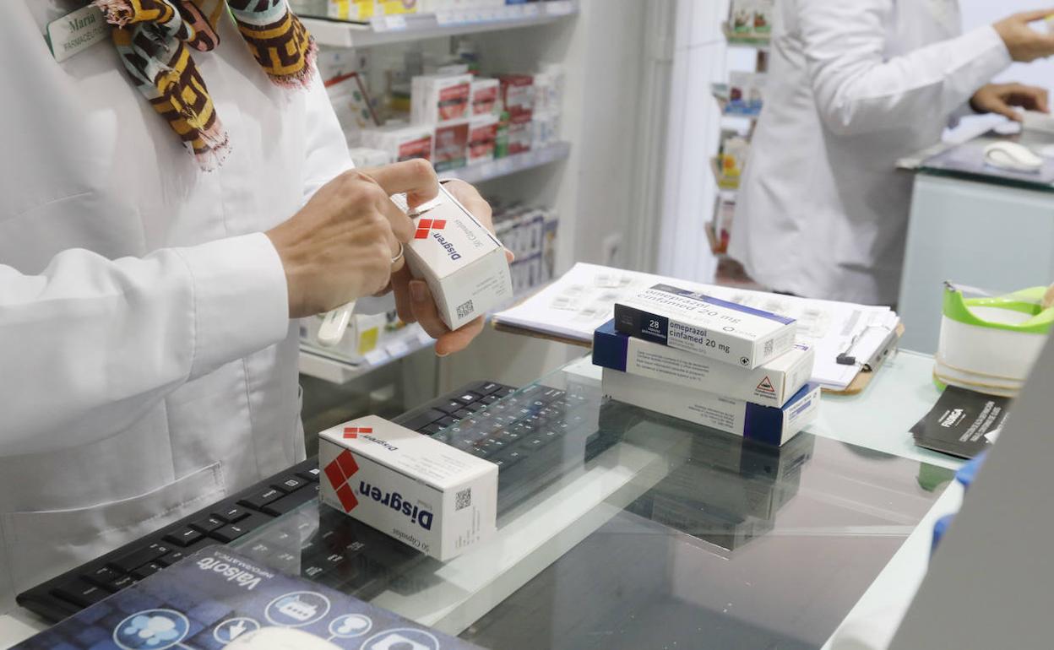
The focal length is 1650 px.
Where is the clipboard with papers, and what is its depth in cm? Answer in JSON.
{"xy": [814, 319], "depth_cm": 117.8}
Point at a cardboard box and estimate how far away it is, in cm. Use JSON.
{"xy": [705, 369], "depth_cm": 97.0}
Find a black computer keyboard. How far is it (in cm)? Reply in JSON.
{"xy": [337, 533], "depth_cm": 82.9}
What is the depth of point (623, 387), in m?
1.008
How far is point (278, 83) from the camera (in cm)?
106.4
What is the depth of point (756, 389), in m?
0.956
